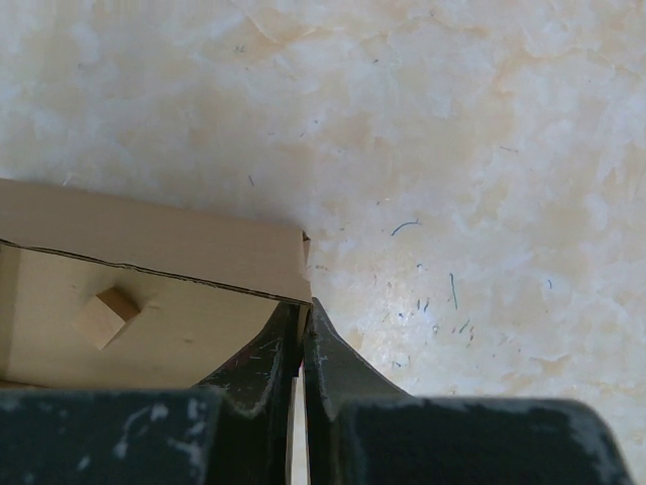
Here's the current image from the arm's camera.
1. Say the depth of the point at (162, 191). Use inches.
11.0 inches
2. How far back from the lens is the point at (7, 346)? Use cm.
27.7 centimeters
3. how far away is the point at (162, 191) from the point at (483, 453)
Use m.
0.278 meters
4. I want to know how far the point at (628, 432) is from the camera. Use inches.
12.2 inches
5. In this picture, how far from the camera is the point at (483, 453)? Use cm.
3.1 centimeters
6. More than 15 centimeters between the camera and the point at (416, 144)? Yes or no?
Yes
